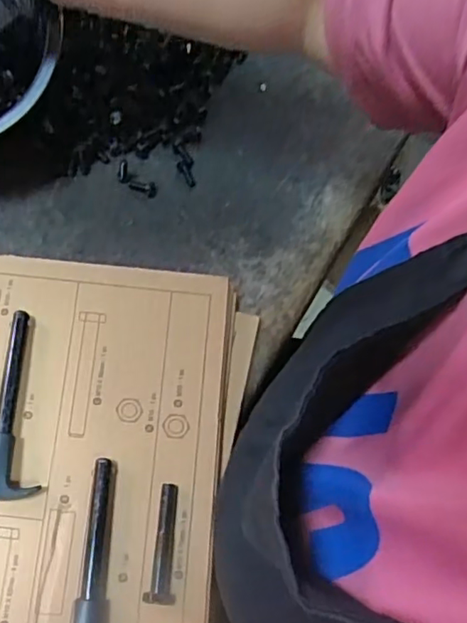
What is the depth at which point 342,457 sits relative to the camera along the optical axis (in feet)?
0.829

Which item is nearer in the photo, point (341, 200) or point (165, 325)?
point (165, 325)

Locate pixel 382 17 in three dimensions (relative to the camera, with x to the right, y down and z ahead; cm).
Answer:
(6.6, -13.4, 31.7)

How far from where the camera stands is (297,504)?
0.254 m

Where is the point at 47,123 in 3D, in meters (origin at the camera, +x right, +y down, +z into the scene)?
(-0.149, -0.143, 0.462)

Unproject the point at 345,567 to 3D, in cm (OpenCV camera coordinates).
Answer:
(4.5, 10.2, 21.7)

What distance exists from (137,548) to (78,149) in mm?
309

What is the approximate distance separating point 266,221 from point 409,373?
249mm

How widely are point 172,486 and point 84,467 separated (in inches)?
2.37

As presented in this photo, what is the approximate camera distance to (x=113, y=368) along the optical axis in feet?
1.263

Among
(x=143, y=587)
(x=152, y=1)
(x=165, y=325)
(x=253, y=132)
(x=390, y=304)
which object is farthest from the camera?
(x=253, y=132)

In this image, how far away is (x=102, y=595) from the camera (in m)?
0.314

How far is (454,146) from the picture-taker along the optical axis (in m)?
0.274

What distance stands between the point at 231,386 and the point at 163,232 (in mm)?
139

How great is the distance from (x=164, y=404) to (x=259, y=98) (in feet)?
0.951

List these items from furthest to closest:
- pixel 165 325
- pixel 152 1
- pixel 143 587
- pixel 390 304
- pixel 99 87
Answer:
1. pixel 99 87
2. pixel 165 325
3. pixel 152 1
4. pixel 143 587
5. pixel 390 304

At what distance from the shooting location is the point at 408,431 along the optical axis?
0.237 meters

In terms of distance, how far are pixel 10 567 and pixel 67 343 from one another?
0.158 metres

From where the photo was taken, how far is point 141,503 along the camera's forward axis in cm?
34.8

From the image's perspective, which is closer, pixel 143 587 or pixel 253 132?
pixel 143 587

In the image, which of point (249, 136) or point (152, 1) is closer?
point (152, 1)

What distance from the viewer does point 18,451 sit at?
0.346m

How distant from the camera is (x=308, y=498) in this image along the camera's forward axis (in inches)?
9.87
